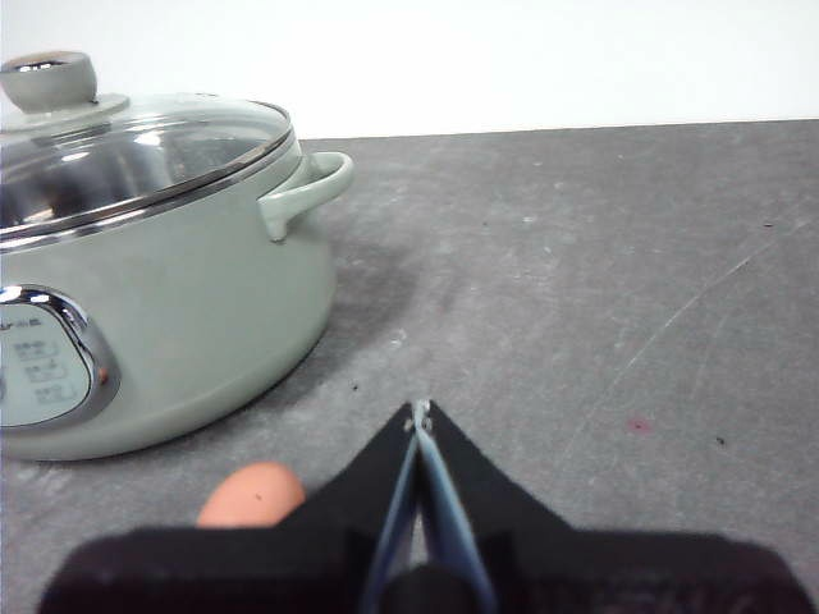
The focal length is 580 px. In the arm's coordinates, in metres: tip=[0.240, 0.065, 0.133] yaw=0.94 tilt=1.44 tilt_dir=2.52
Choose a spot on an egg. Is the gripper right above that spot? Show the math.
Egg: pixel (251, 496)
Going straight down, the gripper lands: below the image
Gap right in the image ≈ -0.076 m
Gap up in the image ≈ 0.066 m
Image right, in the arm's axes = (cos(yaw), sin(yaw)) = (cos(0.94), sin(0.94)) = (0.590, 0.808)
Image up, in the arm's axes = (-sin(yaw), cos(yaw)) = (-0.808, 0.590)
Move = gap right × image right + gap up × image up = -0.076 × (0.590, 0.808) + 0.066 × (-0.808, 0.590) = (-0.098, -0.022) m
Goal = tip + move = (0.240, 0.065) + (-0.098, -0.022) = (0.142, 0.043) m
Distance to move = √((-0.098)² + (-0.022)²) = 0.100 m
Lined up (within 0.02 m)? 0.100 ≥ 0.02, so no
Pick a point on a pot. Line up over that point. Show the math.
Pot: pixel (155, 293)
Going straight down, the gripper lands: below the image
Gap right in the image ≈ -0.123 m
Gap up in the image ≈ 0.132 m
Image right, in the arm's axes = (cos(yaw), sin(yaw)) = (cos(0.94), sin(0.94)) = (0.590, 0.808)
Image up, in the arm's axes = (-sin(yaw), cos(yaw)) = (-0.808, 0.590)
Move = gap right × image right + gap up × image up = -0.123 × (0.590, 0.808) + 0.132 × (-0.808, 0.590) = (-0.179, -0.022) m
Goal = tip + move = (0.240, 0.065) + (-0.179, -0.022) = (0.061, 0.043) m
Distance to move = √((-0.179)² + (-0.022)²) = 0.180 m
Already lined up (within 0.02 m)? 0.180 ≥ 0.02, so no
